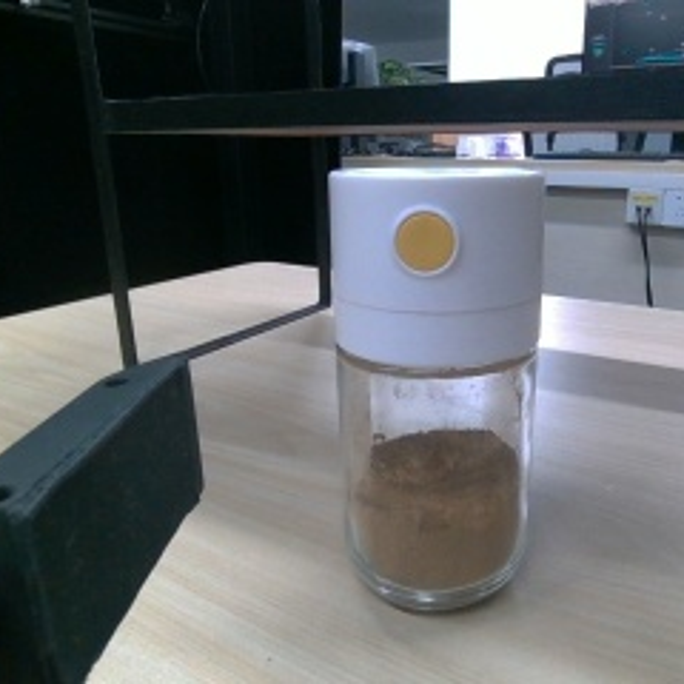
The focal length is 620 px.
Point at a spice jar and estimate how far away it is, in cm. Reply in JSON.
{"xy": [437, 229], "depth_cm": 15.0}
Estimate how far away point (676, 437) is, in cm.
31.7
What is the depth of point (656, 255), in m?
1.649
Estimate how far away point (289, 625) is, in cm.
19.3
